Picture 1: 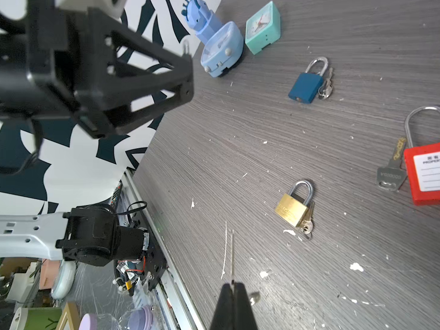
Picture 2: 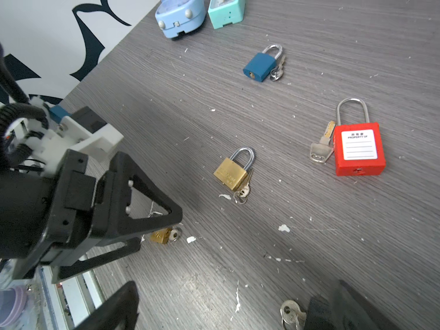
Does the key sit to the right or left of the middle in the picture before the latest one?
Right.
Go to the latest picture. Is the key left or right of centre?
Right.
